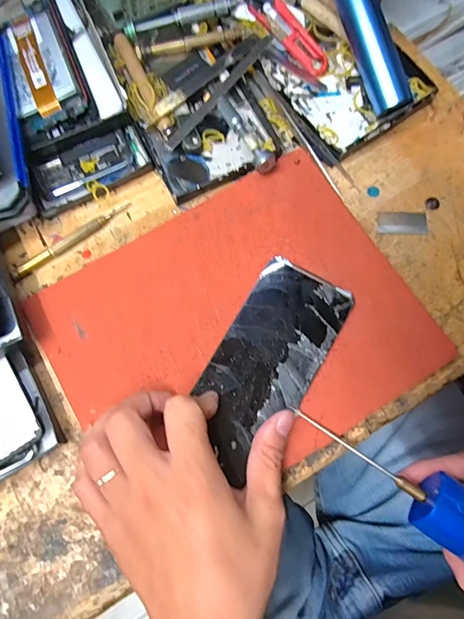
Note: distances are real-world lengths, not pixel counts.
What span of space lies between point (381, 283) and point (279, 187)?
0.359ft

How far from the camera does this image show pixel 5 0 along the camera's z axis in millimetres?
343

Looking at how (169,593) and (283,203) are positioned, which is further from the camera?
(283,203)

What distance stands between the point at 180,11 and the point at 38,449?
1.192ft

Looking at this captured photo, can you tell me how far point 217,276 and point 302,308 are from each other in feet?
0.224

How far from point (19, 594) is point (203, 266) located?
252 mm

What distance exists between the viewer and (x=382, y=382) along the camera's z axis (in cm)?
29.6

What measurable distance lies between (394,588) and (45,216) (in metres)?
0.437

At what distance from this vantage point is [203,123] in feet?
1.166

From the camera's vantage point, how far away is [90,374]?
0.303 meters

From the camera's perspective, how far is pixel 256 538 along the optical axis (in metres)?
0.234

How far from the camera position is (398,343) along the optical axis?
30.0cm

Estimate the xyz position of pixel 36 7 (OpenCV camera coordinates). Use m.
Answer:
(-0.158, -0.244, 0.339)

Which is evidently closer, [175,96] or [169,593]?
[169,593]

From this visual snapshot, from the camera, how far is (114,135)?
34.2 cm

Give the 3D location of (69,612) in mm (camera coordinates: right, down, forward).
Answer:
(-104, 193, 267)

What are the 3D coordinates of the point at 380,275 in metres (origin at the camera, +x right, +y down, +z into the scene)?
(0.111, -0.025, 0.312)

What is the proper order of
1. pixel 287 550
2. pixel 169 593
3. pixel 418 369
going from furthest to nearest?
pixel 287 550 > pixel 418 369 > pixel 169 593

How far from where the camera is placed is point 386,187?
0.339 m

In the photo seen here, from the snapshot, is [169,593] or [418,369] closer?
[169,593]

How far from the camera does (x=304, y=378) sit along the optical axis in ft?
0.967

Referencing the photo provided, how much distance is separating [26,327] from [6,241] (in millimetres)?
74

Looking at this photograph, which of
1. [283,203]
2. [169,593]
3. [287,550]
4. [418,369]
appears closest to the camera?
[169,593]
